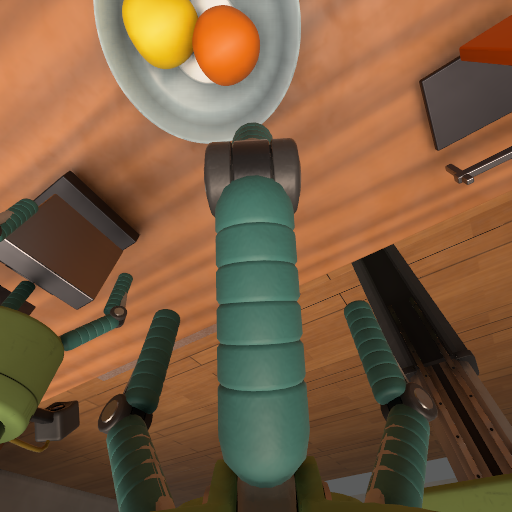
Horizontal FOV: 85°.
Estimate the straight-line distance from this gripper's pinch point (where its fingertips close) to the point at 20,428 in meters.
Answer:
0.177

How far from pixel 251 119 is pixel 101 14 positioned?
0.154m

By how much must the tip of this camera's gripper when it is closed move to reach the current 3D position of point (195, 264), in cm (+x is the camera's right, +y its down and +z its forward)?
(-10.4, 0.8, 34.1)

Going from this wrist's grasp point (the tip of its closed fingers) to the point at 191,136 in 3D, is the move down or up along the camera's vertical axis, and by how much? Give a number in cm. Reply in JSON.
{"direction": "up", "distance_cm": 13.6}

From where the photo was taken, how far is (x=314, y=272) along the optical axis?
1.602ft

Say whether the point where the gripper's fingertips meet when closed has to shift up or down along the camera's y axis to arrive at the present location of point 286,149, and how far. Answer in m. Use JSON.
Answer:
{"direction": "up", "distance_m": 0.024}

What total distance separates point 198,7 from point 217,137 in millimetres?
117

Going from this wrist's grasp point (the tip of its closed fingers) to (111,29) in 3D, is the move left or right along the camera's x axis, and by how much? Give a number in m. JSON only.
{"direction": "left", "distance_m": 0.133}

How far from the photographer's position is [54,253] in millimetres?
287

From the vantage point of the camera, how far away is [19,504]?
3549 mm

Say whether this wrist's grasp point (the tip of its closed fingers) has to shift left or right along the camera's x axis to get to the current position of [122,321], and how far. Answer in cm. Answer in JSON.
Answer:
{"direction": "left", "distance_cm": 12.0}

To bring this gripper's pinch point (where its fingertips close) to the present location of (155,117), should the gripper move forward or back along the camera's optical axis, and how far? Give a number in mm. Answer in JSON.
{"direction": "forward", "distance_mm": 160}

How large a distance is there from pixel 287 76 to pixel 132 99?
0.154 m

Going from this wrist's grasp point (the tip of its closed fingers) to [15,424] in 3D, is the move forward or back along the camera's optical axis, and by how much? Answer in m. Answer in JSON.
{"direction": "forward", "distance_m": 0.032}

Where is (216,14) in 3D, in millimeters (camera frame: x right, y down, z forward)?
(-33, -205, 238)

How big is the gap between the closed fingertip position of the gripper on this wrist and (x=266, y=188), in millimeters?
90

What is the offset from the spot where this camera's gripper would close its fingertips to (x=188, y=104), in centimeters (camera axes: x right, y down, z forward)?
(-7.7, -17.6, 18.1)

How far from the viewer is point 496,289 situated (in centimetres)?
172.2

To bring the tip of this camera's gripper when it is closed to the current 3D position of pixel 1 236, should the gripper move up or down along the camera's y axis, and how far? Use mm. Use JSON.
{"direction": "up", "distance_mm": 20}

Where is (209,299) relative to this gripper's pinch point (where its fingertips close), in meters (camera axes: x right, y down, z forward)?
(-0.089, 0.075, 0.393)
